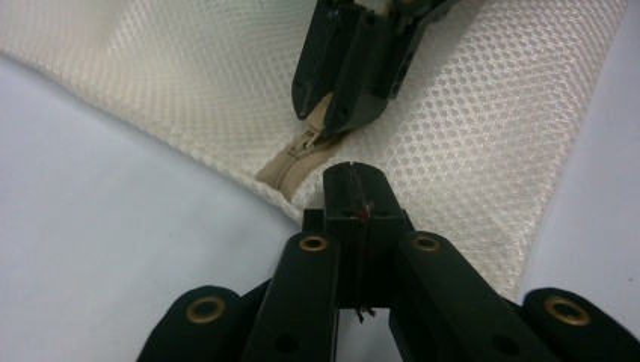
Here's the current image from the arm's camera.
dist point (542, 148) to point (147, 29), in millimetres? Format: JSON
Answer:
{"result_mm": 184}
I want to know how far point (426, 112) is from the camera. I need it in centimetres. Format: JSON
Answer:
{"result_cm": 11.3}
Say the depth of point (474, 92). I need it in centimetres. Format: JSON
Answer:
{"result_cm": 11.9}
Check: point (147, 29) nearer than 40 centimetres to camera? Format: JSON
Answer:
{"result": true}
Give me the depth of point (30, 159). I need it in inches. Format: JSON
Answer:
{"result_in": 5.8}
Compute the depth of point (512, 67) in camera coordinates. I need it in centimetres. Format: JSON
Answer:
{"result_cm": 13.1}
